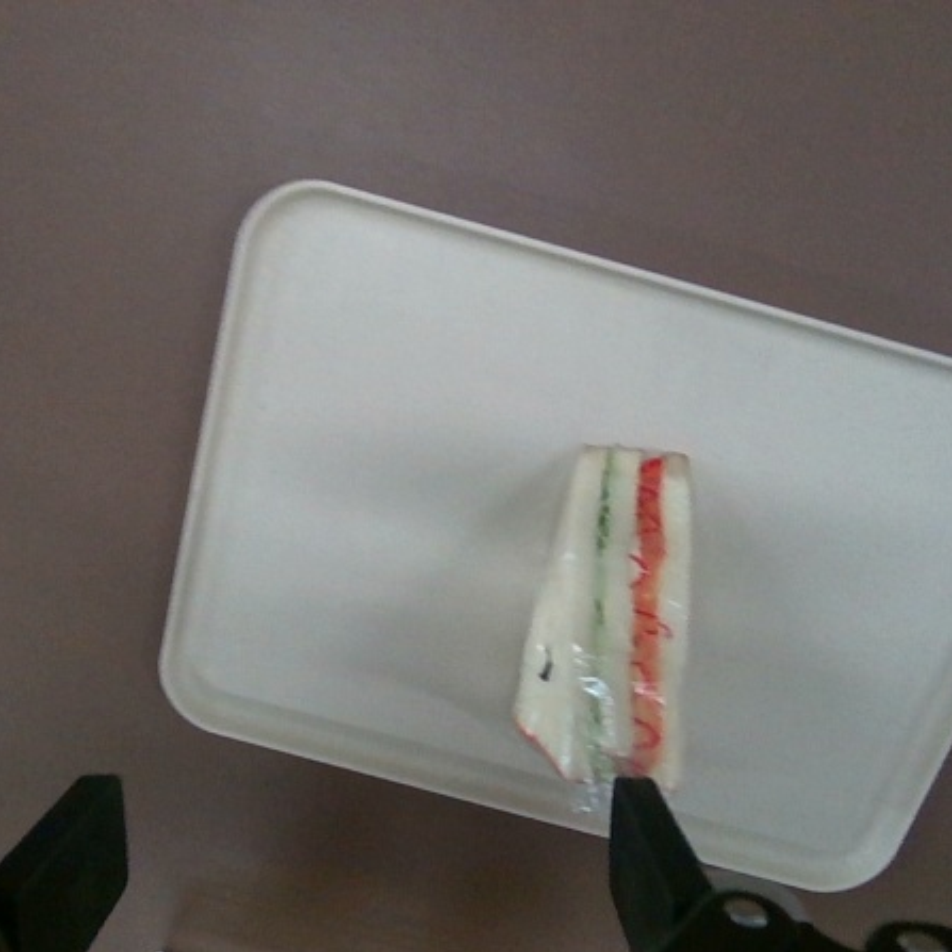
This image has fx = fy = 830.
If a list named the sandwich as the bulky one and the tray located at column 369, row 469 as the compact one, would the list contain an error? Yes.
Answer true or false: the tray located at column 369, row 469 would be the shorter one if set beside the sandwich. False.
